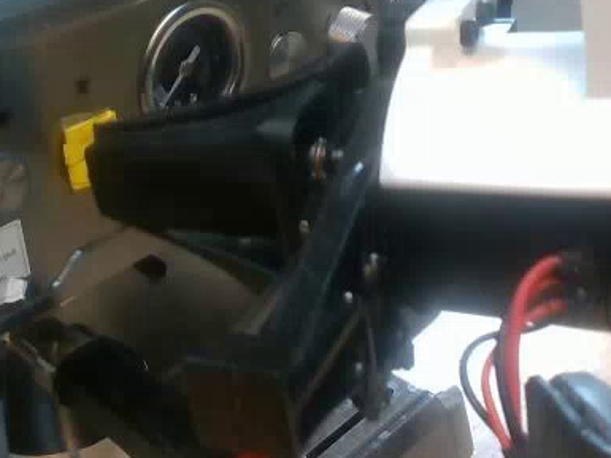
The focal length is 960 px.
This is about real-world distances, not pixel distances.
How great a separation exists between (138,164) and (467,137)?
0.284 ft

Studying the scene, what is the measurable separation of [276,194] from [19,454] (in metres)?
0.187

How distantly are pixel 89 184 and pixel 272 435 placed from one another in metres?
0.136

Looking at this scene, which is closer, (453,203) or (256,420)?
(256,420)

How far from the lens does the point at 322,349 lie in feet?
0.552

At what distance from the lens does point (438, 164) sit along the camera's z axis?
19.9 cm

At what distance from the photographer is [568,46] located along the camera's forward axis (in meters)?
0.203

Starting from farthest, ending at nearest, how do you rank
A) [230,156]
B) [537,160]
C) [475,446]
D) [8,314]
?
[475,446] > [8,314] > [230,156] > [537,160]

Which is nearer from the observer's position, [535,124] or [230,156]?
[535,124]

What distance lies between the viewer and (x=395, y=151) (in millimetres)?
201

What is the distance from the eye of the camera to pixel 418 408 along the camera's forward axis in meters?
0.496

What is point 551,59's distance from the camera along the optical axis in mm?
201

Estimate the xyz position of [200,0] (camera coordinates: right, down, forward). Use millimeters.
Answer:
(-32, -70, 293)

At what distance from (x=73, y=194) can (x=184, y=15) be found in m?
0.064

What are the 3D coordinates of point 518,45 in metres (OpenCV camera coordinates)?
(0.045, -0.039, 0.208)

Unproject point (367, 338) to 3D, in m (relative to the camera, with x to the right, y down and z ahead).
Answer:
(0.012, 0.021, 0.185)

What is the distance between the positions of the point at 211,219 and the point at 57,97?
0.222 ft

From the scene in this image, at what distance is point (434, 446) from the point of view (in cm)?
49.4

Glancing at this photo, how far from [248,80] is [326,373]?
0.174 metres

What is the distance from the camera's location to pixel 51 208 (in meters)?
0.278

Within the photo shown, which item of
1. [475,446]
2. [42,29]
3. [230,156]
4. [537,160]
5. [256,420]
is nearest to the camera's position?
[256,420]

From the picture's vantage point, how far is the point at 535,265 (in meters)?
0.197

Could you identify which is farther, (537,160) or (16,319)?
(16,319)
